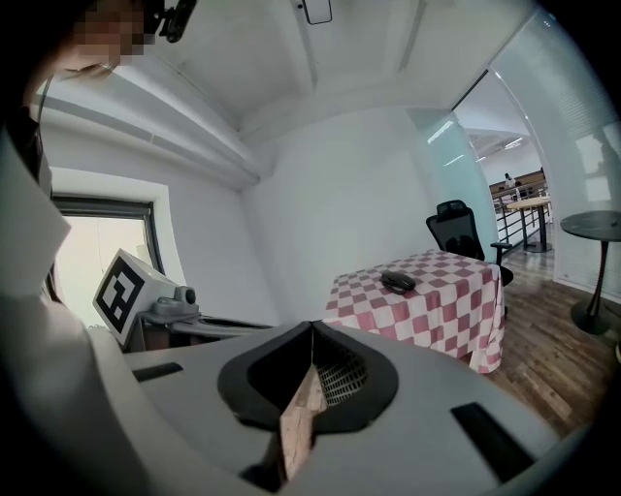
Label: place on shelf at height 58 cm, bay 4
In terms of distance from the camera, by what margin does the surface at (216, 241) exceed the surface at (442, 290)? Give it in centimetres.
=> Approximately 76.5 centimeters
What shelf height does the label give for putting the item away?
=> The label gives a shelf height of 58 cm.
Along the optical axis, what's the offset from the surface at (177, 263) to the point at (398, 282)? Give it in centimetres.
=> Approximately -20.8 centimeters
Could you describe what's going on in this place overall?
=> This is a wide, fisheye view of a white-walled room, with a grey gripper in the foreground. A table with a checkered cloth holds a dark object, and a black chair stands behind it. On the right, past a glass partition, there is a wooden floor, a round table and a more open area with people in the distance.
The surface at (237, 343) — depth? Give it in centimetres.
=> Approximately 6.5 centimeters
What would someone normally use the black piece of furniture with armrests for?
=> It is a chair, normally used for sitting on, for example while working at a desk.
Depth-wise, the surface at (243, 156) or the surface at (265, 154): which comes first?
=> The surface at (243, 156)
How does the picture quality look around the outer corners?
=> Dark and vignetted, with fisheye distortion.
